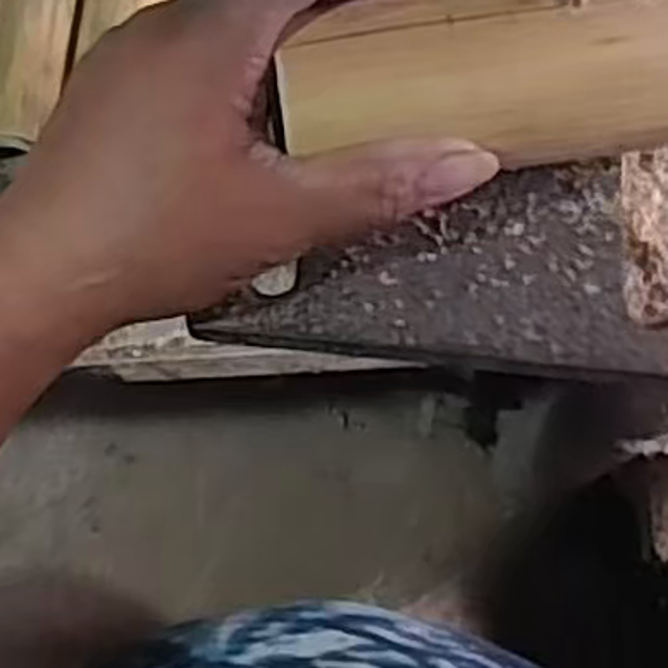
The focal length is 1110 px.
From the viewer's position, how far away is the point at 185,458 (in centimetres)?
109.9

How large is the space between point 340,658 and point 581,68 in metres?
0.23

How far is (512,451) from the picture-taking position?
1.09 m

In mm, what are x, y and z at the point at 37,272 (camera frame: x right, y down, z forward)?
(-82, -17, 297)

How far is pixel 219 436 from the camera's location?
1.10 m

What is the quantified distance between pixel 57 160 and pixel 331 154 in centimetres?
7.8

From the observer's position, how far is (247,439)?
110.0 centimetres

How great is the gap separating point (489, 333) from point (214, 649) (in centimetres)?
18.2

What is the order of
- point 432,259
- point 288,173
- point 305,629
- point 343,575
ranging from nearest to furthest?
1. point 288,173
2. point 432,259
3. point 305,629
4. point 343,575

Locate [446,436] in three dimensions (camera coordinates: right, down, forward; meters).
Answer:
(0.101, 0.094, 1.084)

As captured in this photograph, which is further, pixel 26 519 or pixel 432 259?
pixel 26 519

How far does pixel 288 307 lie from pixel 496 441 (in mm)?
777

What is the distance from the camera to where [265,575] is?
3.541 feet

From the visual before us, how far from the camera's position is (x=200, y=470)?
43.24 inches

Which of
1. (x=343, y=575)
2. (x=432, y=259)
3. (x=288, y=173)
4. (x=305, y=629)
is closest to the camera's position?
(x=288, y=173)

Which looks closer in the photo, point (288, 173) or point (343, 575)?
point (288, 173)

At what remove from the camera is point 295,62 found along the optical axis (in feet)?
0.99

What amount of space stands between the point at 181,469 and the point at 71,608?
0.560 feet

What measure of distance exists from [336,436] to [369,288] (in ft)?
2.50

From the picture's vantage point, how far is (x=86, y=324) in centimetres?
30.6

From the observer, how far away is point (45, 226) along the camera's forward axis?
301 millimetres

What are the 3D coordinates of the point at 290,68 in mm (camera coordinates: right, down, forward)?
(-12, -73, 301)
